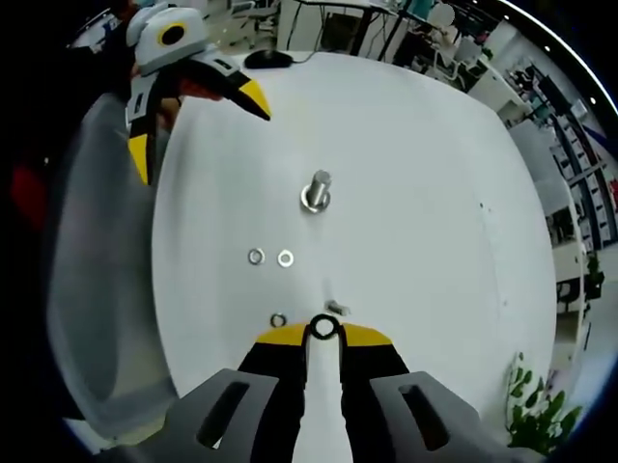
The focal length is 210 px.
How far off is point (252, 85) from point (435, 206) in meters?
0.31

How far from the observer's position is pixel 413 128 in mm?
339

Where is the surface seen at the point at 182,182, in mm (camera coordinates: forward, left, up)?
(239, 188, 76)

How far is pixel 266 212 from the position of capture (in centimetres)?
24.7

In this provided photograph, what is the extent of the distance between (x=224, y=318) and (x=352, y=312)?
15.3 cm

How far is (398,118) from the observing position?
0.34m

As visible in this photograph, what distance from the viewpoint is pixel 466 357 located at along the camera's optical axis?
23.9cm

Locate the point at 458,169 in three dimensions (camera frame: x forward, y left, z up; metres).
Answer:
(0.335, -0.295, 0.139)

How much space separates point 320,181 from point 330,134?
149 millimetres

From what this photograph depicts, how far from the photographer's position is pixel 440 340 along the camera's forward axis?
0.788 feet

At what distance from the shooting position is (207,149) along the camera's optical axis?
0.26m

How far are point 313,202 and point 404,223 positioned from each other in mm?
137

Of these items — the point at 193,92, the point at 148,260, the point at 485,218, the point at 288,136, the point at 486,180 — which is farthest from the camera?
the point at 486,180

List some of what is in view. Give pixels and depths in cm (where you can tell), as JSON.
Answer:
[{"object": "small washer", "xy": [315, 327]}, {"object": "small bolt", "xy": [334, 307], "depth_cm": 20.3}]

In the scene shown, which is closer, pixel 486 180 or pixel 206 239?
pixel 206 239

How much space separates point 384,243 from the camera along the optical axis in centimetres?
26.3

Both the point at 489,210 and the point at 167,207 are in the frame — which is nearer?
the point at 167,207

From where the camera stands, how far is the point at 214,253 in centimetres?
22.4
